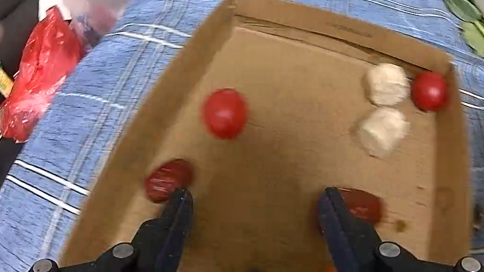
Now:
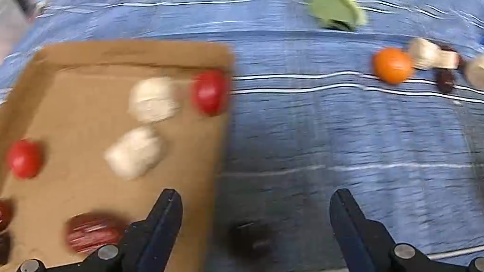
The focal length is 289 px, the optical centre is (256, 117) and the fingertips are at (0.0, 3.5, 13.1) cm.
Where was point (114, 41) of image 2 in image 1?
[338, 15]
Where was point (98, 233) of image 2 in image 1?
[362, 208]
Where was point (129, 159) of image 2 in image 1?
[388, 137]
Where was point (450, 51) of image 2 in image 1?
out of view
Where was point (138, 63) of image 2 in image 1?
[355, 43]
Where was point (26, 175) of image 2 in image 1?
[228, 131]
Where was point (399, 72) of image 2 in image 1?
out of view
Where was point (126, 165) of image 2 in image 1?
[386, 143]
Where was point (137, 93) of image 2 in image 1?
[378, 74]
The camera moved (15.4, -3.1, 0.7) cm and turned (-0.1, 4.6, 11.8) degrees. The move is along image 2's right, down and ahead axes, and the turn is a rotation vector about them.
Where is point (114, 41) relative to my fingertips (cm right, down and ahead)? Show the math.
In image 1: (338, 15)
Lens distortion: too large to triangulate
Estimated depth ≈ 21.1 cm
Right of the camera ≈ -11.7 cm
Down from the camera ≈ -6.2 cm
Offset = (right, down, depth) − fingertips = (-11.7, -6.2, 21.1) − (0.0, 3.5, 13.1) = (-11.7, -9.7, 8.0) cm
If I closed now, would that point be between the fingertips? no
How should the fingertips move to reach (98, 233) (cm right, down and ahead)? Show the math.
In image 1: (362, 208)
Lens distortion: too large to triangulate
Estimated depth ≈ 14.4 cm
Right of the camera ≈ -9.5 cm
Down from the camera ≈ 6.9 cm
Offset = (right, down, depth) − fingertips = (-9.5, 6.9, 14.4) − (0.0, 3.5, 13.1) = (-9.5, 3.4, 1.3) cm
If I closed now, would that point be between the fingertips? no
